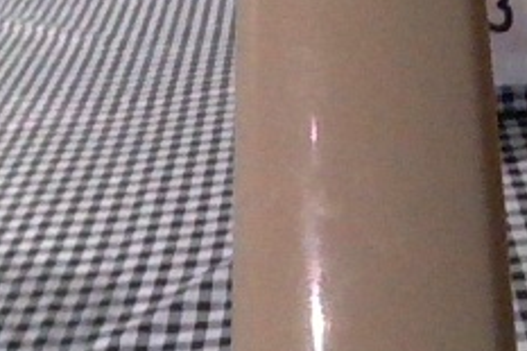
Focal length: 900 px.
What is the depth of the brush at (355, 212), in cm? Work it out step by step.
Physical size ~ 2.4 cm
Edges: (237, 216), (504, 208)
Size in pixels = sqrt((504 - 237)**2 + (216 - 208)**2) = 267 px
Distance = focal length * physical size / size in pixels = 900 * 2.4 / 267 = 8.1 cm
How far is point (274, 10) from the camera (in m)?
0.087
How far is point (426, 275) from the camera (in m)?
0.076
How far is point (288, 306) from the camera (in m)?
0.077
